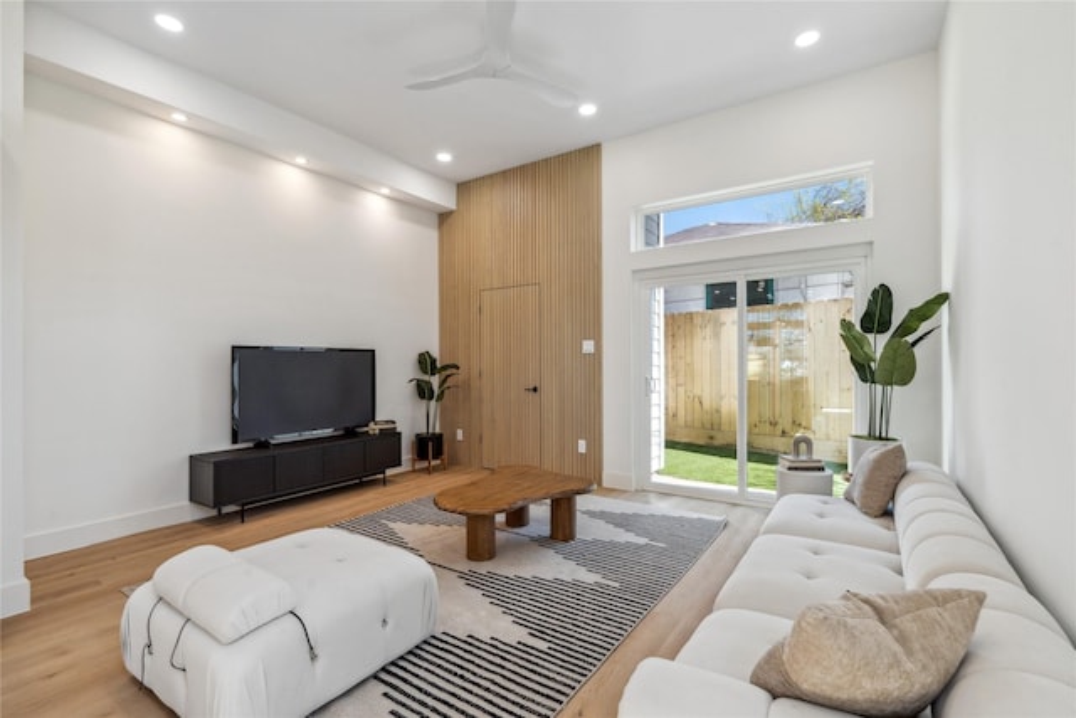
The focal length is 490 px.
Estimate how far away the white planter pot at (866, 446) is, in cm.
342.8
